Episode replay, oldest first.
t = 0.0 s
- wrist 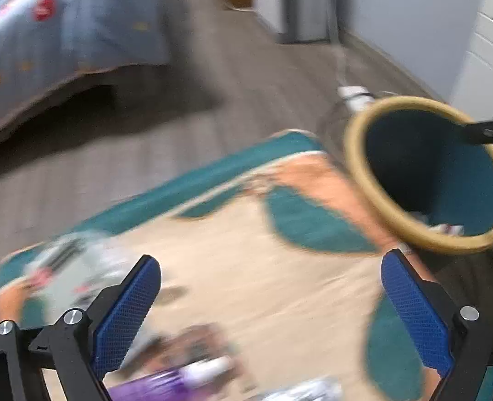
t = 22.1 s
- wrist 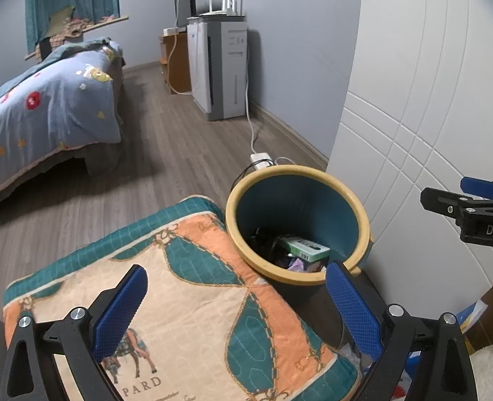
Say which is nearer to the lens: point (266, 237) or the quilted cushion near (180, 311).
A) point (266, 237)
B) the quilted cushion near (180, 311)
B)
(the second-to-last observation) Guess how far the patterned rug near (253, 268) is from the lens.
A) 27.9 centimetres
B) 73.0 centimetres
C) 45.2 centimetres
A)
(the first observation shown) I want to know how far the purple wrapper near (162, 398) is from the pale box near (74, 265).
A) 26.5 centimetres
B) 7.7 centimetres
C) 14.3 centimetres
C)
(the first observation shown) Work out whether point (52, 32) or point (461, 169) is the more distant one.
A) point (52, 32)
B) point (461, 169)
A)
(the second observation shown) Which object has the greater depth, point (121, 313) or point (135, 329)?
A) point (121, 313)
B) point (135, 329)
B)
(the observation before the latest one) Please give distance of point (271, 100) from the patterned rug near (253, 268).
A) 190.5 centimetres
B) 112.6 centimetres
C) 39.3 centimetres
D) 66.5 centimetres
D)
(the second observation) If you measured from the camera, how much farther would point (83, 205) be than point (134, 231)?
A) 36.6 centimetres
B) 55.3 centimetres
A)
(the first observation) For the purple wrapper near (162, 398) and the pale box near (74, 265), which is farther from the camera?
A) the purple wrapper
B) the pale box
B)
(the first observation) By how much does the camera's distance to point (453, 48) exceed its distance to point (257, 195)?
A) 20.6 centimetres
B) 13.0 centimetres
A)
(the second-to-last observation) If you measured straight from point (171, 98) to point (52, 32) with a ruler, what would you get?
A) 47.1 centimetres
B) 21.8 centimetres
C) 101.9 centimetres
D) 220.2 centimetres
A)
